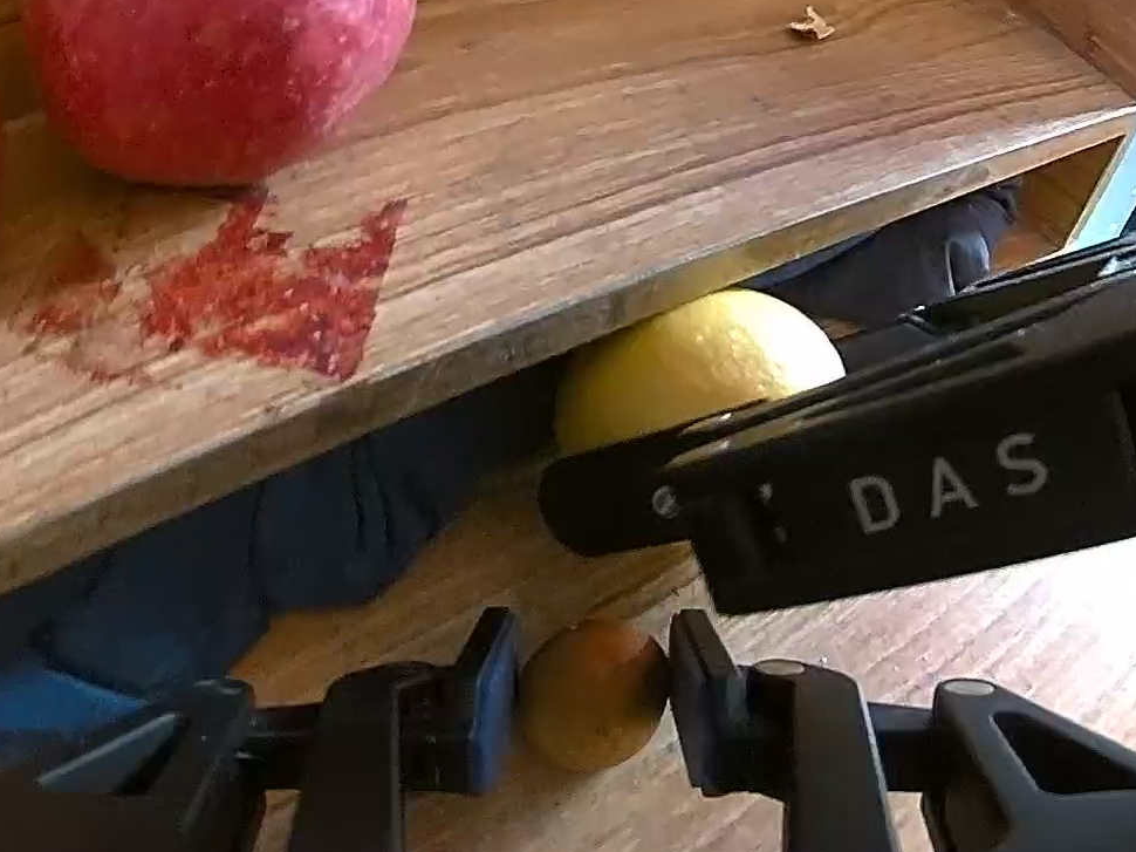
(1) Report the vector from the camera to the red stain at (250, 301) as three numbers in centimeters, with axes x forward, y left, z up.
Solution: 12.7, 5.3, 1.9
